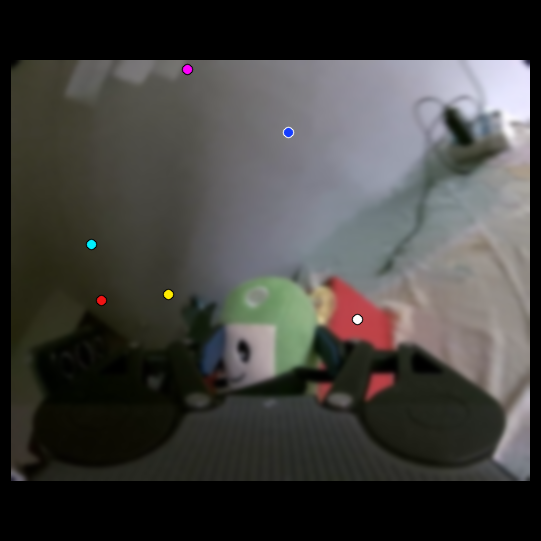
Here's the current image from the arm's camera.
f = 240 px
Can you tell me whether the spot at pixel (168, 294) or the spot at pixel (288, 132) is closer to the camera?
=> the spot at pixel (288, 132)
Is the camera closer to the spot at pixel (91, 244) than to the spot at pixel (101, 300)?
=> yes
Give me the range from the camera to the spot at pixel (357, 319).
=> approximately 28.0 centimeters
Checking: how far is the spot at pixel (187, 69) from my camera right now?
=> approximately 43.6 centimeters
